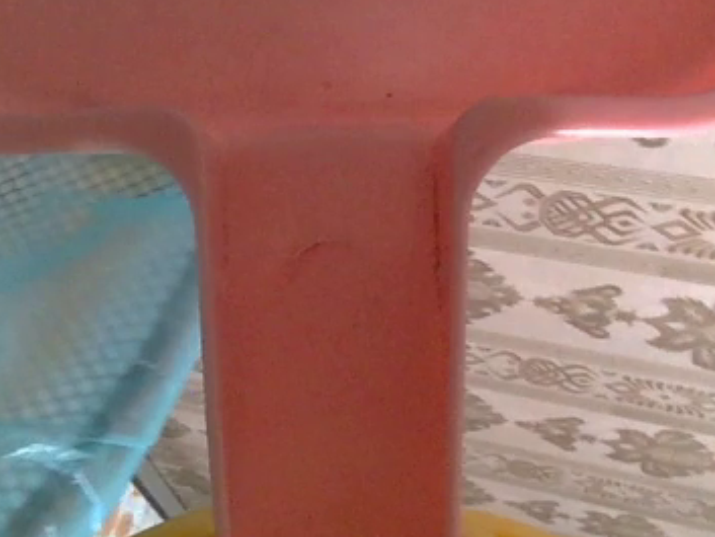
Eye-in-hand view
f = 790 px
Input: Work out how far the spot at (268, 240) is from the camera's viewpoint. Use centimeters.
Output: Around 7.4 centimeters.
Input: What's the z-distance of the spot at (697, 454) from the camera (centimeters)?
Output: Estimated at 49.4 centimeters.
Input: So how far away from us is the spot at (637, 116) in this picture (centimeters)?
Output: That's 7.2 centimeters.
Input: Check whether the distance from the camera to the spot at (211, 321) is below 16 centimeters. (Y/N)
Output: Y
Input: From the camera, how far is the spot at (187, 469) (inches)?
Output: That's 31.3 inches.
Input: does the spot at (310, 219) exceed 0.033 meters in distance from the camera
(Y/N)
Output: Y
